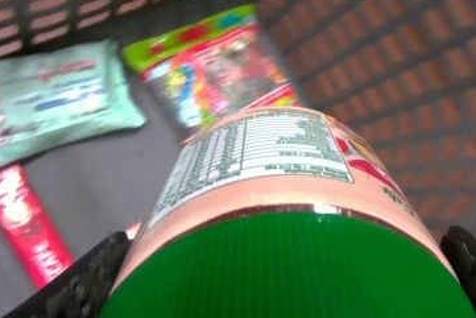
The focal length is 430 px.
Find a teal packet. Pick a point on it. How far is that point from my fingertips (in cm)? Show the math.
Where the fingertips would meet: pixel (288, 253), depth ≈ 9.5 cm
Teal packet: pixel (34, 102), depth ≈ 31.6 cm
Ahead = object depth - fingertip depth = 31.6 - 9.5 = 22.1 cm
Right of the fingertips ≈ -19.1 cm
Down from the fingertips ≈ -3.4 cm
Distance = √(ahead² + right² + down²) = √(22.1² + (-19.1)² + (-3.4)²) = 29.4 cm
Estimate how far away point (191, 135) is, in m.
0.376
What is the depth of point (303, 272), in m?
0.060
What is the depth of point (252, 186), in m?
0.077
